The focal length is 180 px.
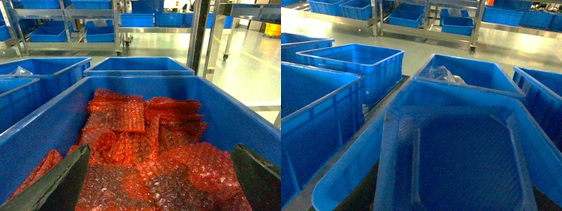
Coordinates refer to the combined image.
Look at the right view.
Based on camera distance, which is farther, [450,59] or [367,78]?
[450,59]

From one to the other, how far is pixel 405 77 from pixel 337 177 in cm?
87.3

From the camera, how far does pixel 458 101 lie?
54.2 centimetres

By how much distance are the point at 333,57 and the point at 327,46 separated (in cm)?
21.8

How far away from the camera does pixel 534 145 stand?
13.88 inches

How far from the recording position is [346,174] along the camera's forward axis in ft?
0.715

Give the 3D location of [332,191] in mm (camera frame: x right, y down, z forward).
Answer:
(-99, 88, 189)

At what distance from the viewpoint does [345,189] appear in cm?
21.8

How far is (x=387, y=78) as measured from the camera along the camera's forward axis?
79.8 cm

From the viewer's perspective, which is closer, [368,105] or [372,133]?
[372,133]

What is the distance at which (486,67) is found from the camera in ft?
3.018

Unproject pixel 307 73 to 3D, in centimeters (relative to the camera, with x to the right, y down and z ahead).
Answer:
(-36.2, -11.1, 54.3)

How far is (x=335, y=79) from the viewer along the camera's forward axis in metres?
0.530

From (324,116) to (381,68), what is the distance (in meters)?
0.380

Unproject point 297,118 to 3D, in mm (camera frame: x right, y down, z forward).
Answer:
(-223, 15, 306)

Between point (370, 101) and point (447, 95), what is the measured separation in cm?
31.8

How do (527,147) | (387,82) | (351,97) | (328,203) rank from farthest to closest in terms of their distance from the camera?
(387,82), (351,97), (527,147), (328,203)

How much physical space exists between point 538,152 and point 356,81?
17.87 inches

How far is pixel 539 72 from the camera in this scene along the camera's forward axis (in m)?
0.890

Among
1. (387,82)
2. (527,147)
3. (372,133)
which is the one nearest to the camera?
(372,133)

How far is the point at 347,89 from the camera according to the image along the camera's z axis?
0.445 meters

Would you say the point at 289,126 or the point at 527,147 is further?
the point at 527,147

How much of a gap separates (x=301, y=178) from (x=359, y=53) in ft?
2.731
